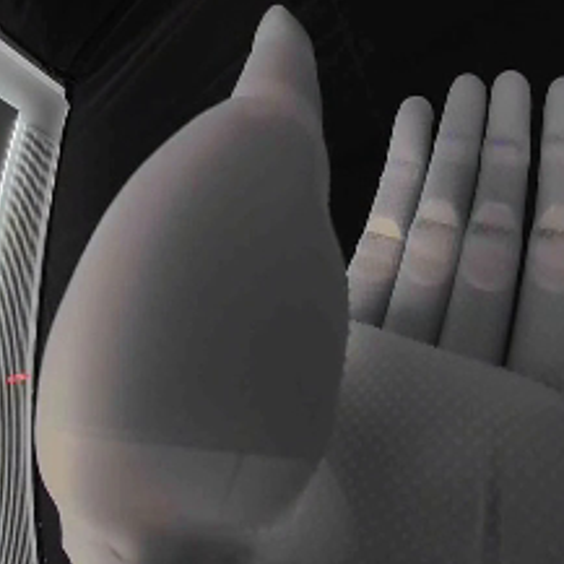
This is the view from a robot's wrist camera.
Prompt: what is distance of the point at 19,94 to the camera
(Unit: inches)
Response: I'd say 45.0 inches.

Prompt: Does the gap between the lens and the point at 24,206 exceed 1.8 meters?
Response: No

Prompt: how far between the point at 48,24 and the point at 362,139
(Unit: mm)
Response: I get 1384 millimeters.

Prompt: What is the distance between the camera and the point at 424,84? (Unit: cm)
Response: The depth is 52.1 centimeters.

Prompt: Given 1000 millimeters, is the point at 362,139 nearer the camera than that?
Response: Yes

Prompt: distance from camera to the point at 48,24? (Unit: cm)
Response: 109.5 centimeters.

